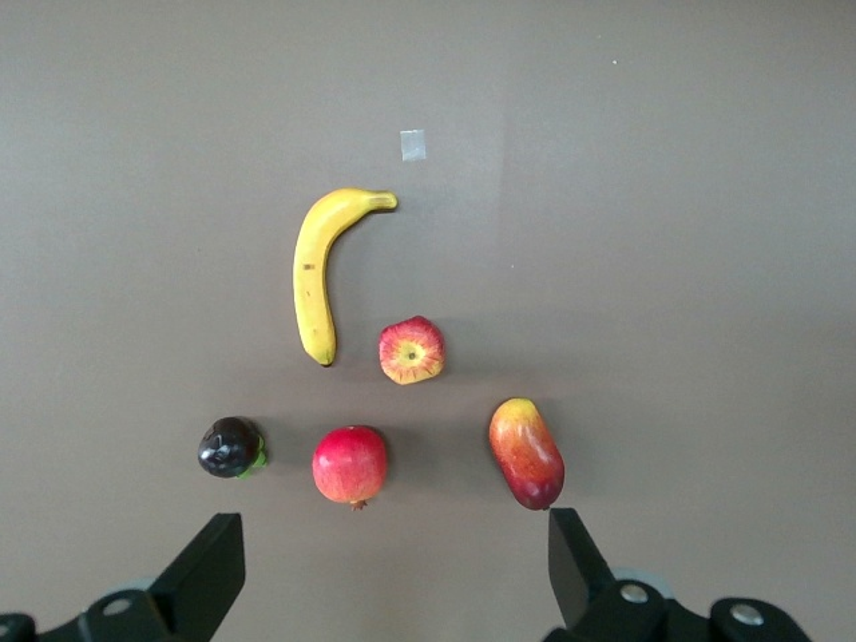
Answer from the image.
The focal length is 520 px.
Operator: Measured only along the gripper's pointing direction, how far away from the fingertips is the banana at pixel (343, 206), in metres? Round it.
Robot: 0.36
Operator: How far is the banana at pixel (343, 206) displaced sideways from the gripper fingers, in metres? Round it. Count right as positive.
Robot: -0.08
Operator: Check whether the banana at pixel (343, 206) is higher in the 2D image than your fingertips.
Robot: yes
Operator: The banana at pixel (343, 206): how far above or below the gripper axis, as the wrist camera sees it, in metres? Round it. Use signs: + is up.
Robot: 0.15
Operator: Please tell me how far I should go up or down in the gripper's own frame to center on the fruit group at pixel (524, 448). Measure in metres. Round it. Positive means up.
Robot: -0.09
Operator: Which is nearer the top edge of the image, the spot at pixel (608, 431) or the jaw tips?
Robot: the spot at pixel (608, 431)
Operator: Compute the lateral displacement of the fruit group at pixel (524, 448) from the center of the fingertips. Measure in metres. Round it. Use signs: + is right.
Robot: 0.10
